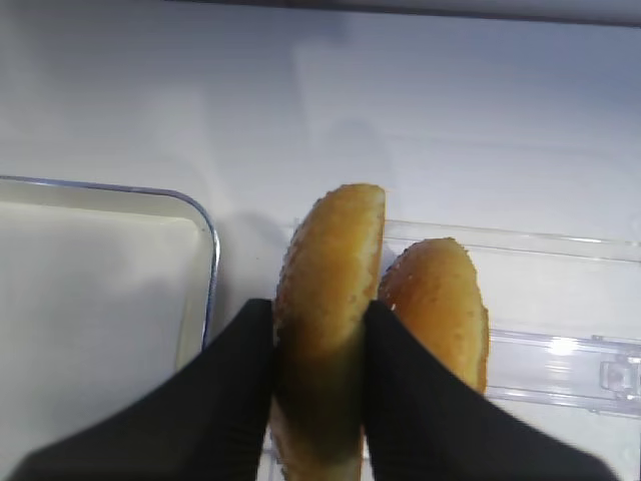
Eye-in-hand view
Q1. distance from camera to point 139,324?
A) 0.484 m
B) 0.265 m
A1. B)

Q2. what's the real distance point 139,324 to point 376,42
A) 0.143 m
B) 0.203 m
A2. B)

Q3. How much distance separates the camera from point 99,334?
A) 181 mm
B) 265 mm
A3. B)

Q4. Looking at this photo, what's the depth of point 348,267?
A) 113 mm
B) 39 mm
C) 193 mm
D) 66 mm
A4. A)

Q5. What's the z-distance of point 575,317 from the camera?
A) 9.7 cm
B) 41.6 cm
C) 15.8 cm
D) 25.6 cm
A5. D)

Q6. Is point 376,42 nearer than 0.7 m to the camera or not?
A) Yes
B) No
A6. A)

